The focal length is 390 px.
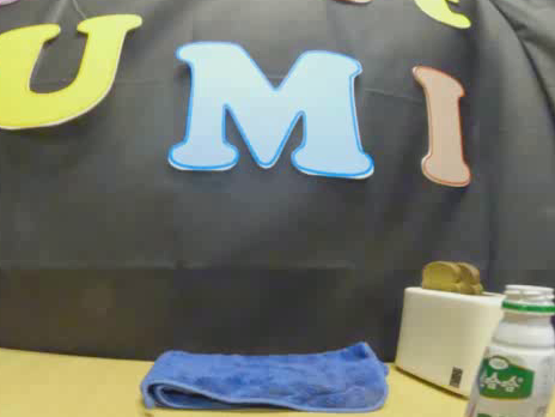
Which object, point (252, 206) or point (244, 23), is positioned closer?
point (252, 206)

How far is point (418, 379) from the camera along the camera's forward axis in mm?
563

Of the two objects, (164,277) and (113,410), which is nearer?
(113,410)

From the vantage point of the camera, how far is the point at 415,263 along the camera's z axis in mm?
719

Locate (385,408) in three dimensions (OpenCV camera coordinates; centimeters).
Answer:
(16.4, 30.0, 44.5)

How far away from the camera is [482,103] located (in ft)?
2.73

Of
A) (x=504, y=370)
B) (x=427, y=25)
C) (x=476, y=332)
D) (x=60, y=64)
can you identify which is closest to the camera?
(x=504, y=370)

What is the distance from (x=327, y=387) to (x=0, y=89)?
0.88 metres

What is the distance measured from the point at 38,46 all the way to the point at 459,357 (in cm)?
106.6

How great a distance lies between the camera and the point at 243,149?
0.70m

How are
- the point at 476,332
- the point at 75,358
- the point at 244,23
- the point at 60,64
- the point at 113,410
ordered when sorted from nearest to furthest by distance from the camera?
the point at 113,410 → the point at 476,332 → the point at 75,358 → the point at 60,64 → the point at 244,23

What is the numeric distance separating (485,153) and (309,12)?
1.789ft

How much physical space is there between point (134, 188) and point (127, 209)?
0.04 metres

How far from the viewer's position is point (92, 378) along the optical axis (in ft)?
1.60

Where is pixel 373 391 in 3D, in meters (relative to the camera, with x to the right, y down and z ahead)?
(0.143, 0.274, 0.455)

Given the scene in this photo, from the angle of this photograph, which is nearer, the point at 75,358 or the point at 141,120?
the point at 75,358

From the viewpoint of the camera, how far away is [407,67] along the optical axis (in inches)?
31.87

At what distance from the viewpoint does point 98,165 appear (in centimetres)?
64.8

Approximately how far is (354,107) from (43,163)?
24.47 inches

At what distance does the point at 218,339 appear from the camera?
0.63 metres

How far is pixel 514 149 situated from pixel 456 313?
21.80 inches

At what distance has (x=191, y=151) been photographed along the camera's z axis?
687 millimetres

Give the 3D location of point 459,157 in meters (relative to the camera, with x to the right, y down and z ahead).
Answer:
(0.409, -0.146, 0.779)
